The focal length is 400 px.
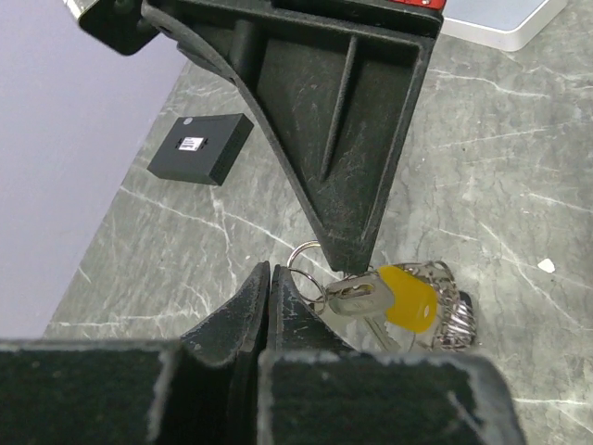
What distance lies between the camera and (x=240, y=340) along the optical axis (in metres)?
0.079

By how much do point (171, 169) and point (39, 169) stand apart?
21.0cm

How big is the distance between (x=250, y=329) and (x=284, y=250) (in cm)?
32.0

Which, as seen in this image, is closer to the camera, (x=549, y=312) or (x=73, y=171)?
(x=549, y=312)

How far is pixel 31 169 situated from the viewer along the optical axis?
582mm

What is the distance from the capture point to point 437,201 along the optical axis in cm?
33.9

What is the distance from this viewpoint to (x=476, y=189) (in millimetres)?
325

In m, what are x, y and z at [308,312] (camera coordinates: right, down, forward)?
(0.003, 0.022, 0.097)

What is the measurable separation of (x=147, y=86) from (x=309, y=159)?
2.263ft

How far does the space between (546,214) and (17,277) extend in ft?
2.140

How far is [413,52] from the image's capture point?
12.4cm

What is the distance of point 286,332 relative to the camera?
0.276ft

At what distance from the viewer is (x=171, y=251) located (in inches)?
20.14

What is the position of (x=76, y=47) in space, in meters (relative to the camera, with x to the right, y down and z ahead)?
(-0.351, -0.279, 0.629)

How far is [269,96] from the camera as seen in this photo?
0.145 meters

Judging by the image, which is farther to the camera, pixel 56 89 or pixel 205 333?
pixel 56 89

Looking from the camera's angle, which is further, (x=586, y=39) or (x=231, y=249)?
(x=231, y=249)
